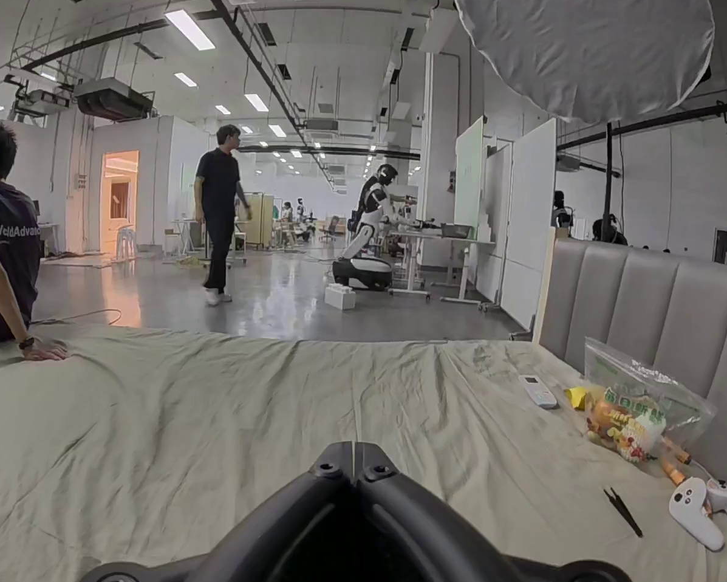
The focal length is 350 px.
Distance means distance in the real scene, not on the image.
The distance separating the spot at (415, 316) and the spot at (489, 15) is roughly 2.54 m.
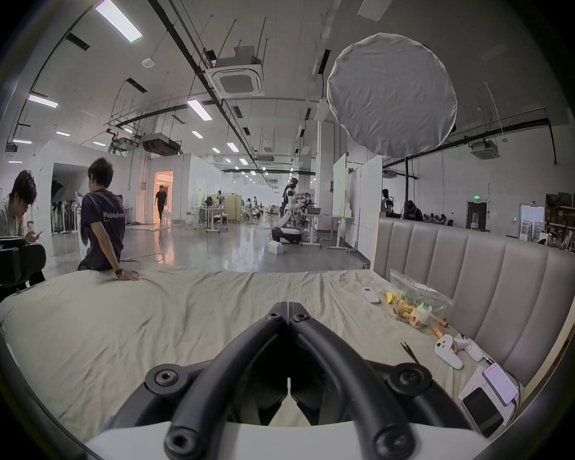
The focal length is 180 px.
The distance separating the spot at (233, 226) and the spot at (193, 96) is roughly 4.62 m.
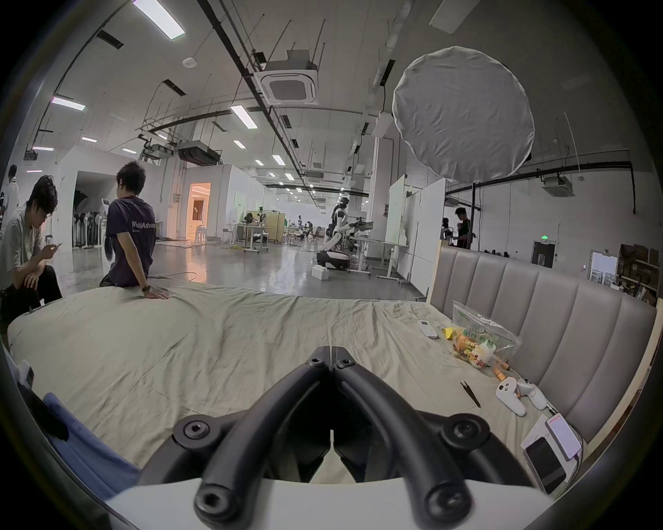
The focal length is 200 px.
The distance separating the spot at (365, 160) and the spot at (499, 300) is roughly 7.22 m.
